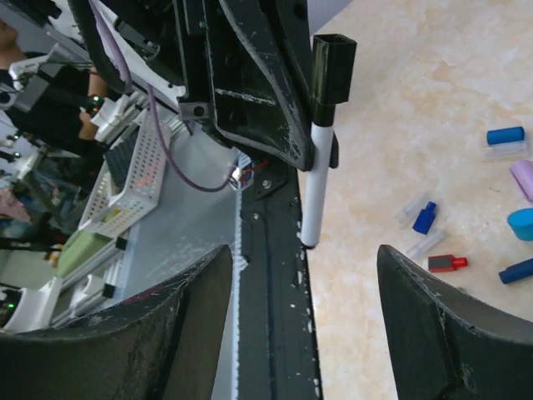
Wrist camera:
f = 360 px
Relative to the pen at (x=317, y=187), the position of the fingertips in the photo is lower.
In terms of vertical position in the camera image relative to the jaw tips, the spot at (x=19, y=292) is further down.
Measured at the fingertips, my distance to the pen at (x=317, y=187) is 3.1 cm.
